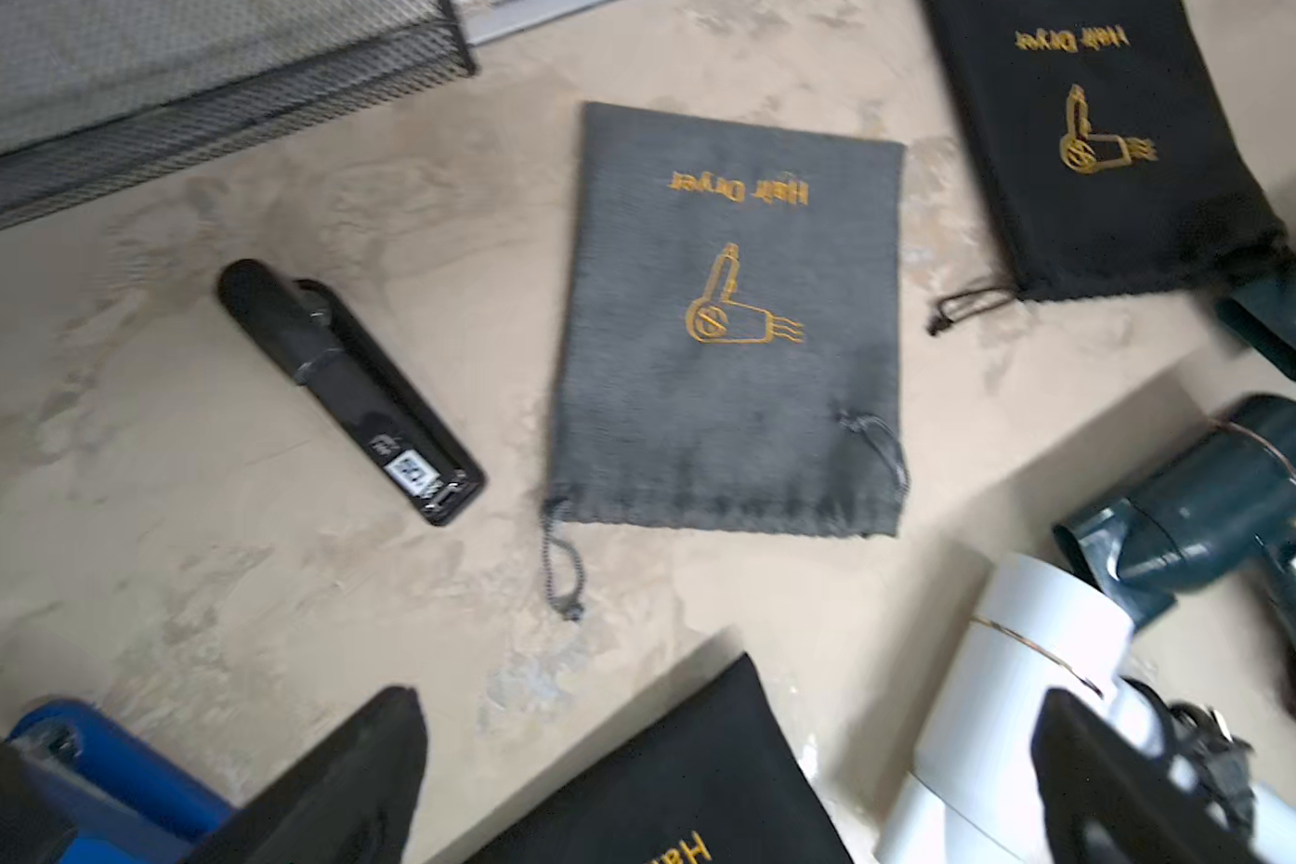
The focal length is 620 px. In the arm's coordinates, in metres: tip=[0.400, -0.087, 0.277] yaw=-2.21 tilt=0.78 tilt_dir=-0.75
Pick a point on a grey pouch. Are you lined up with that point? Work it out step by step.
Grey pouch: at (727, 382)
Going straight down, the gripper lands at: (684, 620)
Offset right in the image ≈ 0.024 m
Offset up in the image ≈ 0.125 m
Image right, in the arm's axes = (cos(yaw), sin(yaw)) = (cos(-2.21), sin(-2.21)) = (-0.597, -0.803)
Image up, in the arm's axes = (-sin(yaw), cos(yaw)) = (0.803, -0.597)
Move = offset right * image right + offset up * image up = 0.024 * (-0.597, -0.803) + 0.125 * (0.803, -0.597) = (0.086, -0.094) m
New position = tip + move = (0.400, -0.087) + (0.086, -0.094) = (0.486, -0.181) m
Length of the move = sqrt(0.086^2 + (-0.094)^2) = 0.127 m
Lined up (within 0.02 m)? 0.127 >= 0.02, so no
